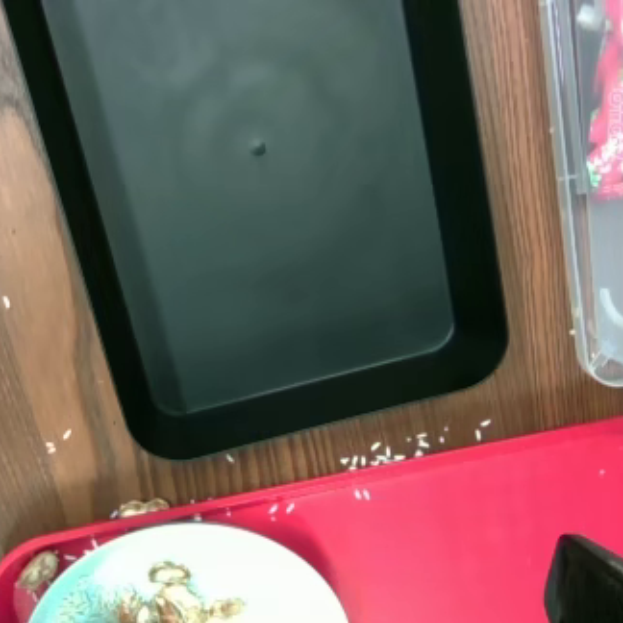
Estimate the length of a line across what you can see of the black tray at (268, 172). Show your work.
Physical span ≈ 20.8 cm
Edges: (72, 235), (477, 134)
Span in the image = sqrt((477 - 72)^2 + (235 - 134)^2) = 417 px
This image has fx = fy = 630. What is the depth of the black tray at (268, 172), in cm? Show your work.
Depth = focal length * physical span / span in the image = 630 * 20.8 / 417 = 31.4 cm
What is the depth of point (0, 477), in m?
0.34
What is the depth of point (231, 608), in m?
0.35
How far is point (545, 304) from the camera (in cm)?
34.2
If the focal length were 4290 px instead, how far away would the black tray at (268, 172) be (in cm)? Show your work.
Depth = focal length * physical span / span in the image = 4290 * 20.8 / 417 = 214.0 cm
